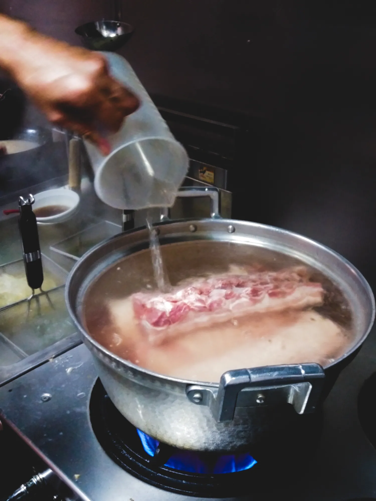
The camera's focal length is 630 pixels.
**Question:** The translucent plastic container at pixel (137, 152): how wide?
**Answer:** Roughly 130 mm.

**Question:** Which of the raw pork meat at pixel (224, 299) or the metal ladle at pixel (104, 35) is the shorter distance from the camera?
**Answer:** The raw pork meat.

